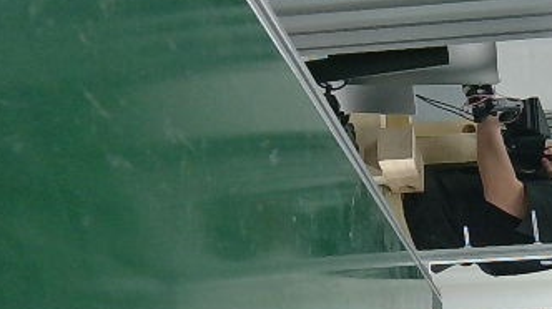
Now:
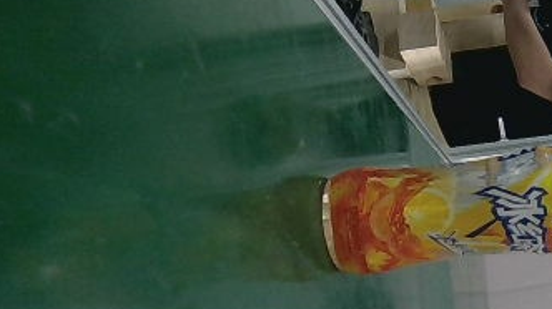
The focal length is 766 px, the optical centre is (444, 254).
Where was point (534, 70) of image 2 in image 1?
[500, 187]
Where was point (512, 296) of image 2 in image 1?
out of view
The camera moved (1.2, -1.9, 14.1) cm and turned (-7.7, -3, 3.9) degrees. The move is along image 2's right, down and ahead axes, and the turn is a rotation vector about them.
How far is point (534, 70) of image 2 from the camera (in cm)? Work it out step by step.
Same point in image 1: (500, 187)
Lens distortion: small
Corrected for the turn = (500, 187) rotated by (7.7, 3, -3.9) degrees = (534, 76)
Parallax in y = 76 - 70 = 6 px, too small to triangulate
Depth by eye ≈ 202.8 cm
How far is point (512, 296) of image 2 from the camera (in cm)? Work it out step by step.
Same point in image 1: out of view, so can't triangulate
Depth by eye ≈ 175.9 cm
